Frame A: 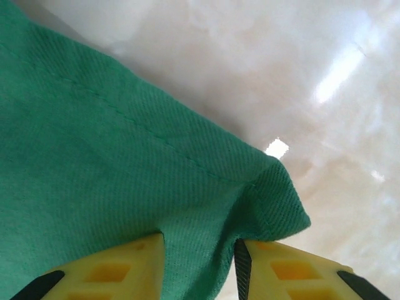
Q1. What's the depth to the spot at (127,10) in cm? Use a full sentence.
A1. Along the camera's viewing axis, the spot at (127,10) is 8 centimeters out.

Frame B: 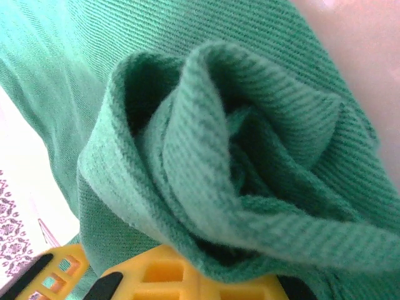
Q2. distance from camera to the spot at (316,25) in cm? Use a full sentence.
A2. The spot at (316,25) appears at a camera distance of 7 centimeters.

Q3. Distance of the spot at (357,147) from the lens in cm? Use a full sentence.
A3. The camera sees the spot at (357,147) at a depth of 7 centimeters.

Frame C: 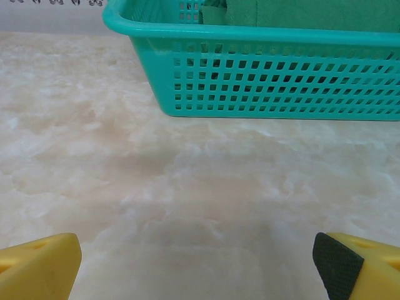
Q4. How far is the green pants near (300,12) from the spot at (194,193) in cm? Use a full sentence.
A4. The 3D distance between the green pants near (300,12) and the spot at (194,193) comes to 19 centimeters.

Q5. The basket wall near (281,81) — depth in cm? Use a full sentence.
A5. Along the camera's viewing axis, the basket wall near (281,81) is 22 centimeters out.

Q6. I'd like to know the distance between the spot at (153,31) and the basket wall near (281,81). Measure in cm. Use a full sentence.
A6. Going straight from the spot at (153,31) to the basket wall near (281,81) covers 12 centimeters.

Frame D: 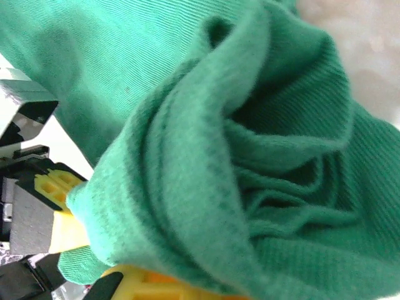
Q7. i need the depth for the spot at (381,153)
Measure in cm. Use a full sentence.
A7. The spot at (381,153) has a depth from the camera of 10 centimeters.

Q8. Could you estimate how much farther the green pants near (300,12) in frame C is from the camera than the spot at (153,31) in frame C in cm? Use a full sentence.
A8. The offset in depth of the green pants near (300,12) in frame C relative to the spot at (153,31) in frame C is 6 centimeters.

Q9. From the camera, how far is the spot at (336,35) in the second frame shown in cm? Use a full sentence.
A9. The image puts the spot at (336,35) in the second frame shown at a depth of 7 centimeters.

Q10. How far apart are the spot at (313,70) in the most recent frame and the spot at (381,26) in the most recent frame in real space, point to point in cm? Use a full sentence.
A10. From the spot at (313,70) in the most recent frame to the spot at (381,26) in the most recent frame it is 3 centimeters.

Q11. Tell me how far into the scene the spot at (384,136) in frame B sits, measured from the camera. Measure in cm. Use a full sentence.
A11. The distance between the lens and the spot at (384,136) in frame B is 7 centimeters.

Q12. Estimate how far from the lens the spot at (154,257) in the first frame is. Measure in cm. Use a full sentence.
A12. The camera sees the spot at (154,257) in the first frame at a depth of 8 centimeters.

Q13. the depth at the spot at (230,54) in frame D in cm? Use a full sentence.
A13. The distance between the lens and the spot at (230,54) in frame D is 7 centimeters.

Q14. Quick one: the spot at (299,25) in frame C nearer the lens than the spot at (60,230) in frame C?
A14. Nope

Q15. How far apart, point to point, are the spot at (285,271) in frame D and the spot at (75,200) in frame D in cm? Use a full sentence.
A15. A string stretched from the spot at (285,271) in frame D to the spot at (75,200) in frame D would measure 15 centimeters.

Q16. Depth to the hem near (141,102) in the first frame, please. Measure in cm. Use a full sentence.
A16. As far as I can tell, the hem near (141,102) in the first frame is 8 centimeters from the camera.

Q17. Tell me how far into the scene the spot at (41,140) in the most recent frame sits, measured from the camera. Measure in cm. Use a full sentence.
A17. As far as I can tell, the spot at (41,140) in the most recent frame is 36 centimeters from the camera.

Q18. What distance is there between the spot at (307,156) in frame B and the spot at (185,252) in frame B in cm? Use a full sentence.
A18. The spot at (185,252) in frame B lies at a distance from the spot at (307,156) in frame B of about 5 centimeters.

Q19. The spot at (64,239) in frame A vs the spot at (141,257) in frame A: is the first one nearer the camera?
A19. Nope

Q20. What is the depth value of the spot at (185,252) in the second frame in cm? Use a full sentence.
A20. The spot at (185,252) in the second frame has a depth from the camera of 7 centimeters.

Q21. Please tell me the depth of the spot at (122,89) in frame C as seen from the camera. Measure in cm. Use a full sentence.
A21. Along the camera's viewing axis, the spot at (122,89) in frame C is 30 centimeters out.

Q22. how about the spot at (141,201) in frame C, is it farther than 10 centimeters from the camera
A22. Yep

